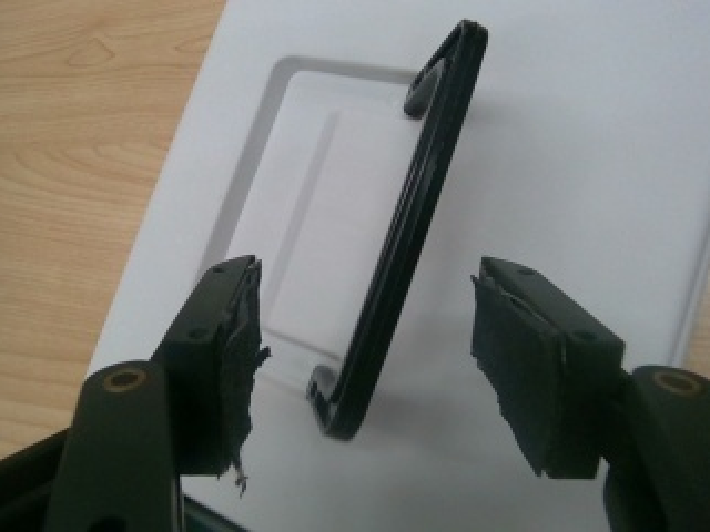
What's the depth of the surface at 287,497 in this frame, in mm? around 147 mm
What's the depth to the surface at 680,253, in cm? around 13.3 cm
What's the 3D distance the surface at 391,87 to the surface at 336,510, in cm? around 13.7 cm
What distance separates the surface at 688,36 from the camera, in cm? around 14.2 cm
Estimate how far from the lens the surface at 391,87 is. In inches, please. around 6.5 in
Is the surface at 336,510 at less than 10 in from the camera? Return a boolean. true
